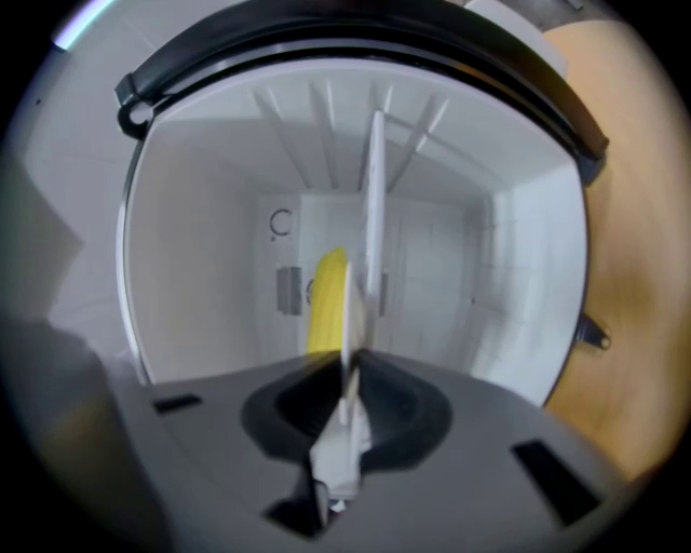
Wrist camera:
(1) In the actual world, the corn at column 325, row 304 is how far from pixel column 393, row 164? Measure in centimeters. A rough figure will do. Answer in JSON.
Solution: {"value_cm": 16}
(2) In the actual world, pixel column 393, row 312 is how far from pixel column 466, row 247? Measure in centimeters. A rough figure will do. Answer in JSON.
Solution: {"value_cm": 18}
(3) In the actual world, pixel column 200, row 232 is how far from pixel column 472, row 359? Measure in centimeters. A rough figure will do. Answer in JSON.
Solution: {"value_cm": 42}
(4) In the actual world, pixel column 336, row 230 is how far from pixel column 212, row 265? Measure in centimeters. A rough figure will do. Answer in JSON.
Solution: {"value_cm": 18}
(5) Is the corn at column 325, row 304 more in the foreground than pixel column 466, row 247? Answer in JSON.
Solution: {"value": true}
(6) For this image, determine the depth of pixel column 393, row 312. Measure in centimeters. A rough figure will do. Answer in JSON.
Solution: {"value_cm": 27}
